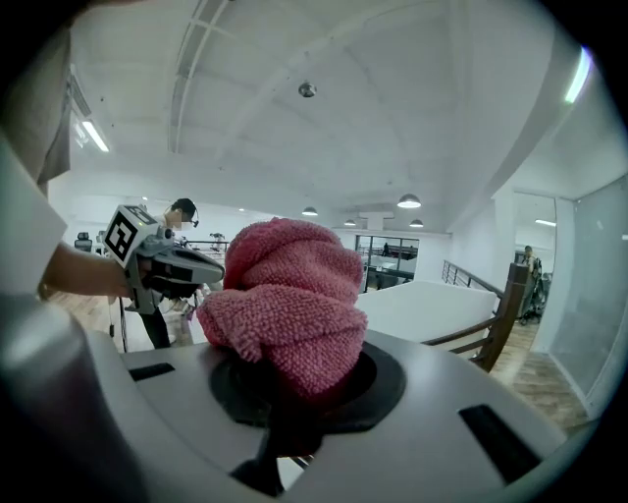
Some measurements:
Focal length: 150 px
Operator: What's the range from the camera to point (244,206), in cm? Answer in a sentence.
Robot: Point (244,206) sits 495.8 cm from the camera.
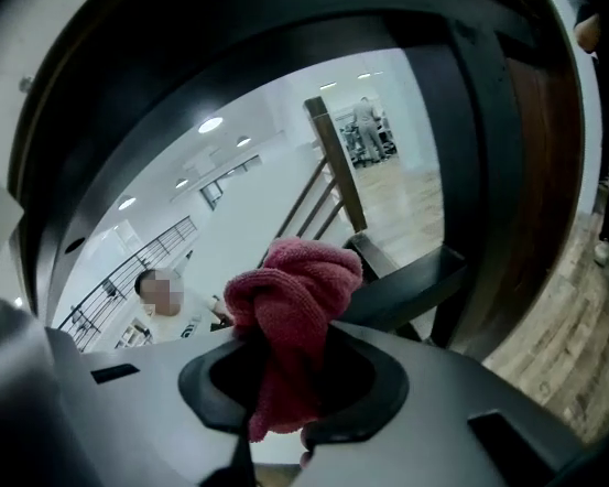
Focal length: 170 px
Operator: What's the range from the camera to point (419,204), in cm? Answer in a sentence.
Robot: Point (419,204) sits 171.5 cm from the camera.
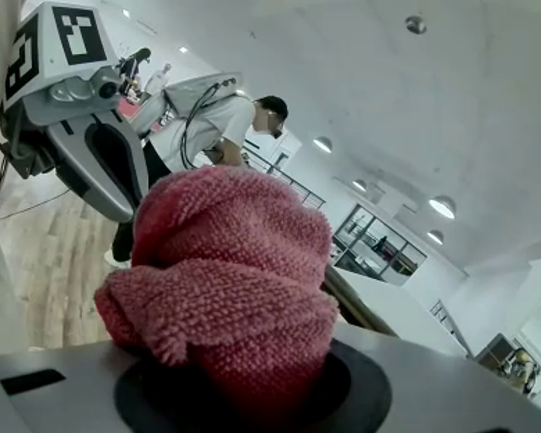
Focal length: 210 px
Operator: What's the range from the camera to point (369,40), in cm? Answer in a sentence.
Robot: Point (369,40) sits 271.7 cm from the camera.
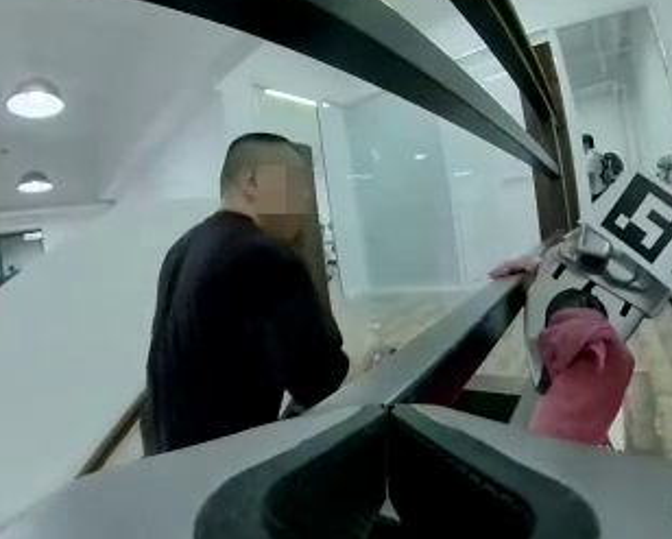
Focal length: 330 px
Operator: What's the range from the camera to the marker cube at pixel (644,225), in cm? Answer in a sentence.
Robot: The marker cube at pixel (644,225) sits 18.1 cm from the camera.
